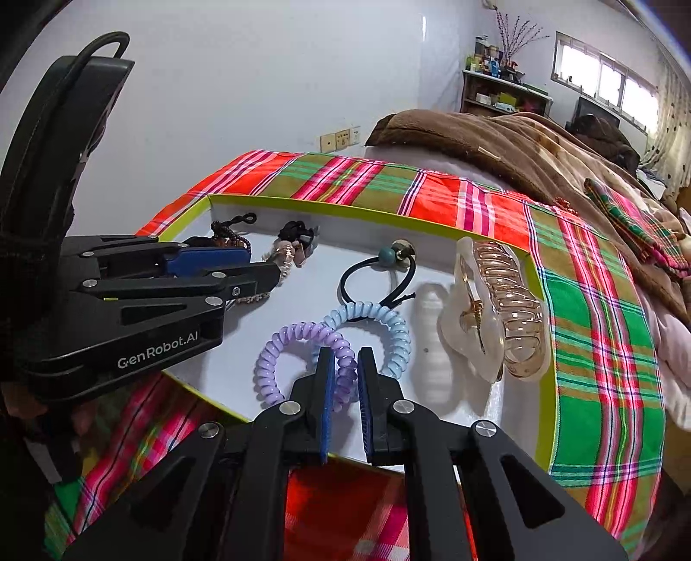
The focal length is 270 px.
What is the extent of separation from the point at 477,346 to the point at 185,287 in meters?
0.140

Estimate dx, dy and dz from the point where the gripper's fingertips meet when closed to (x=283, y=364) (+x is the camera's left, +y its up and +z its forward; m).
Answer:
(0.034, -0.004, 0.011)

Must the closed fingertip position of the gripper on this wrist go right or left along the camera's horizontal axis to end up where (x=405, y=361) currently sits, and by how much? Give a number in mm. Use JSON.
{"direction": "right", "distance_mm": 31}

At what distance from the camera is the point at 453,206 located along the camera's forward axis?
23.0cm

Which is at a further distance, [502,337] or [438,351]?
[438,351]

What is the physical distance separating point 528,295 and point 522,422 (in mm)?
65

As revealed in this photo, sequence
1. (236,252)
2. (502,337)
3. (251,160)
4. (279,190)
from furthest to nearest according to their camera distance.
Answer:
1. (251,160)
2. (279,190)
3. (236,252)
4. (502,337)

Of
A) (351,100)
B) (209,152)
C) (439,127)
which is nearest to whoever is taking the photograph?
(439,127)

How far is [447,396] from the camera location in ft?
0.407

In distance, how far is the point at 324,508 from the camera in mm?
90

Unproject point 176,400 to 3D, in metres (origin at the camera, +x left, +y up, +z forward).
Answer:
(0.099, -0.065, 0.124)

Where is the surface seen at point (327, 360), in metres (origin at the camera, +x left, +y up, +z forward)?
(0.007, -0.029, 0.107)

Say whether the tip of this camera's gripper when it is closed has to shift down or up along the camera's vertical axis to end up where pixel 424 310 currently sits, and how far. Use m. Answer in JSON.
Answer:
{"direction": "up", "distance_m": 0.024}

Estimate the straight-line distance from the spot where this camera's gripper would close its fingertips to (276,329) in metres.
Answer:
0.051

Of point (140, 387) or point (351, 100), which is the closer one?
point (140, 387)

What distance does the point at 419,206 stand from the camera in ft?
0.746

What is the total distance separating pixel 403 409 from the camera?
74mm

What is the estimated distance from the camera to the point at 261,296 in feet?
0.556

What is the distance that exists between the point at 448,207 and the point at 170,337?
0.237 m

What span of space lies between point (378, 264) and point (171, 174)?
0.793m

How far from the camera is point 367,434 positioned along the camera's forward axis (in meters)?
0.070

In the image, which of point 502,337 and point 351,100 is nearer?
point 502,337

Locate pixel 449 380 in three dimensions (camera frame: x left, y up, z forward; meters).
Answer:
(-0.057, -0.049, 0.130)

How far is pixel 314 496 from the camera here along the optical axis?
0.309ft

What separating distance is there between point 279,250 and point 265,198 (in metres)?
0.054

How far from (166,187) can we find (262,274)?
0.777 meters

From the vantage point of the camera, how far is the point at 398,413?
7.3 centimetres
